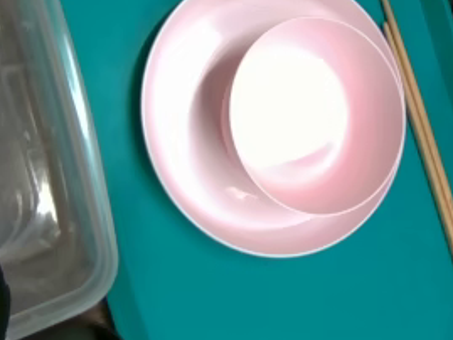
Prompt: Where would you grab the pink bowl seen at (x=315, y=100), its right or left side, to pull it in toward the middle of the image?
Response: left

Prompt: If the two vertical halves of the frame changed places, would the pink bowl seen at (x=315, y=100) be found to the left of the centre line?
Response: yes

